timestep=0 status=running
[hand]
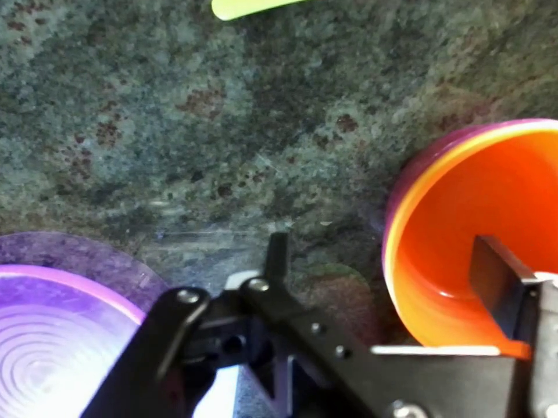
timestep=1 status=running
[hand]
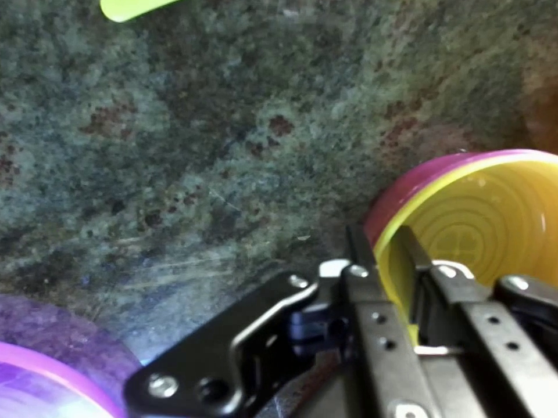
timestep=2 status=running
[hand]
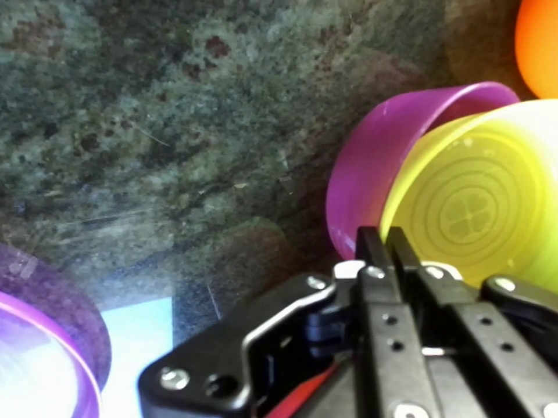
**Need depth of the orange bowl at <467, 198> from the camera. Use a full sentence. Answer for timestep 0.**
The image puts the orange bowl at <467, 198> at a depth of 22.7 centimeters.

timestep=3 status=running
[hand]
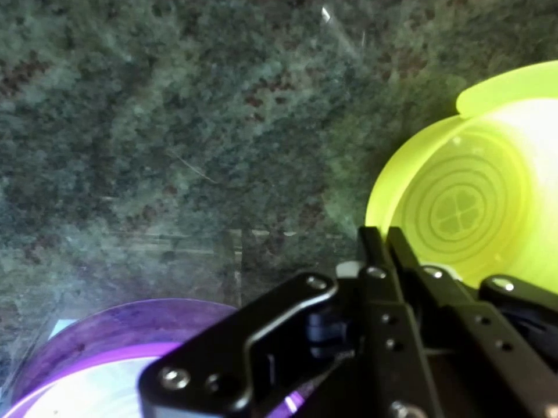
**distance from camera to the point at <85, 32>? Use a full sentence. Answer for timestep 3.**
The camera's distance to the point at <85, 32> comes out to 16.6 centimeters.

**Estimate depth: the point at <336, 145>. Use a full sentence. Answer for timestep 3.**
The image puts the point at <336, 145> at a depth of 19.6 centimeters.

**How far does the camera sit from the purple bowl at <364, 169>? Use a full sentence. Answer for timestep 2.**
The estimated depth of the purple bowl at <364, 169> from the camera is 19.1 centimeters.

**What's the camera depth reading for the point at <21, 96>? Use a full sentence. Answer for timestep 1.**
The camera is separated from the point at <21, 96> by 18.5 centimeters.

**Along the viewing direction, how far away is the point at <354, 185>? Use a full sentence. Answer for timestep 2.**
The point at <354, 185> sits 19.4 centimeters from the camera.

